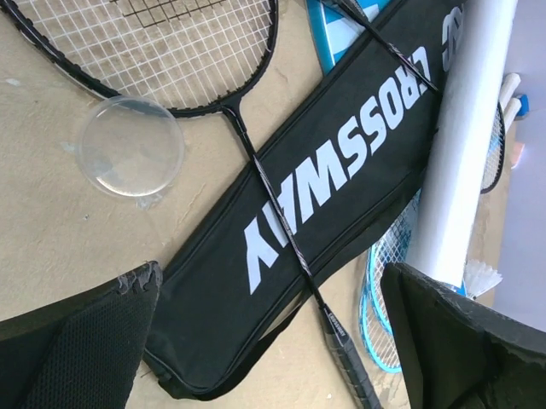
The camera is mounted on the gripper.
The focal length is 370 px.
To bring the black racket shaft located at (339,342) into the middle of the view after focusing on the white tube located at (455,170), should I tell the operator to pan right or left?
Answer:
left
Could the gripper sweep through the whole left half of the photo and hit the white tube?
Answer:
no
If the gripper needs to reach the black racket shaft, does it go right or left from the camera's viewpoint?
Answer:
right
